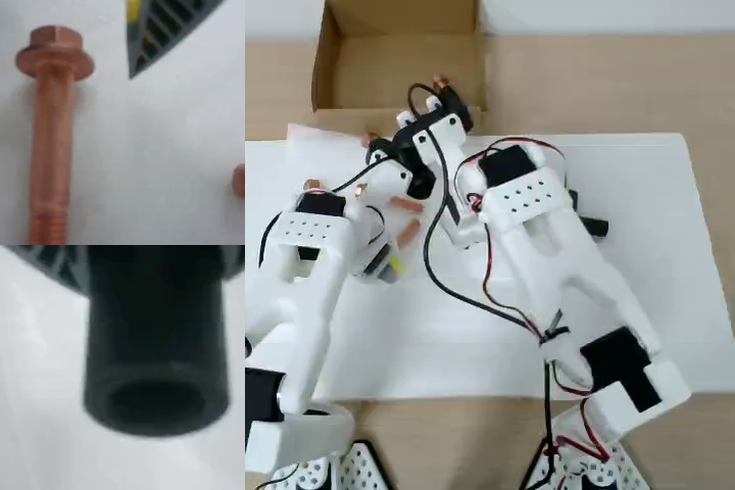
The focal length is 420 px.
What's the 3D distance the spot at (185, 461) to the black sleeve at (156, 352) in cm?
Answer: 12.0 cm.
Is distance camera to the spot at (149, 357) smaller than 5 cm?
Answer: No.
In this photo, does the black sleeve at (156, 352) lie less than 6 cm from the point the shot was taken from?
Answer: No.
